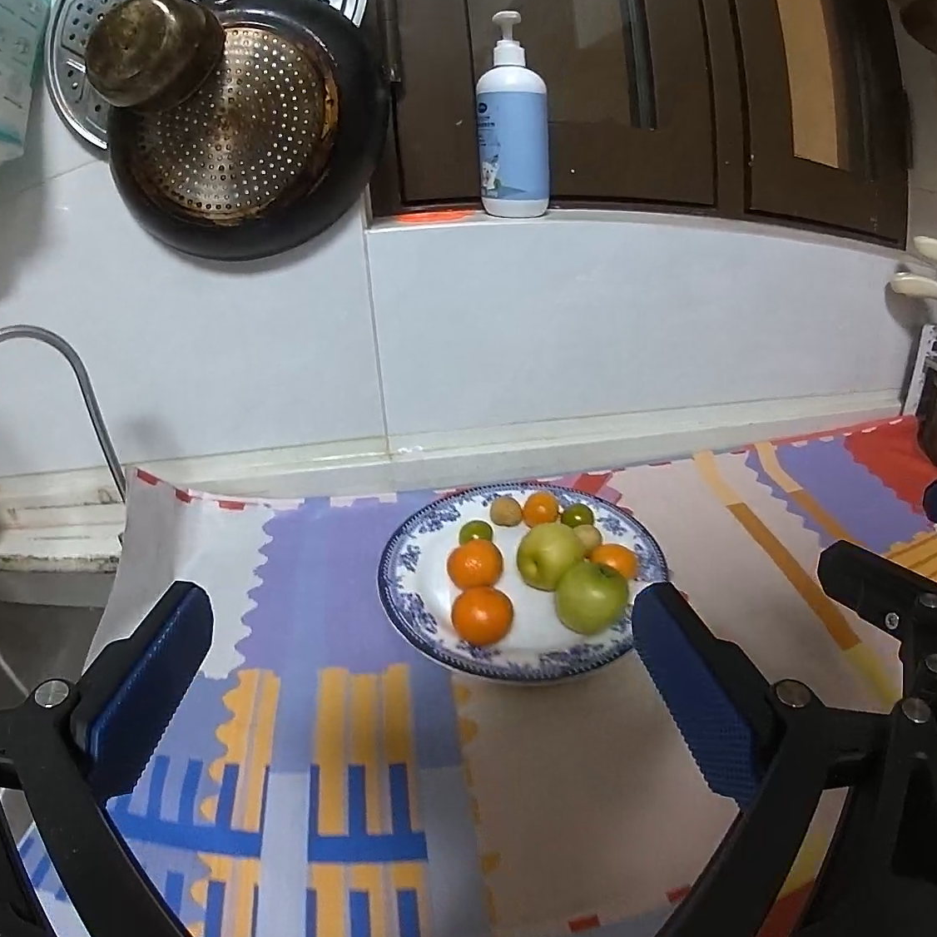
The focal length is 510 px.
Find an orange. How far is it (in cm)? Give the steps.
Pixel: (480, 612)
Opposite edges: (451, 616), (513, 616)
Size in pixels = 513 - 451 = 62 px
Real size ≈ 3.9 cm
Distance = focal length × real size / size in pixels = 510 × 3.9 / 62 = 32.1 cm
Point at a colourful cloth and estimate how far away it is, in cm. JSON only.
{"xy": [337, 793], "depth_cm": 22.8}
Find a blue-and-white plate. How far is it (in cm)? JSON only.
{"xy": [541, 651], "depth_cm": 30.3}
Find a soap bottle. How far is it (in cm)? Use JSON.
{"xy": [513, 95], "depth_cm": 33.4}
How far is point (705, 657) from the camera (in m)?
0.07
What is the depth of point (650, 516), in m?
0.42
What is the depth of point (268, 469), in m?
0.46
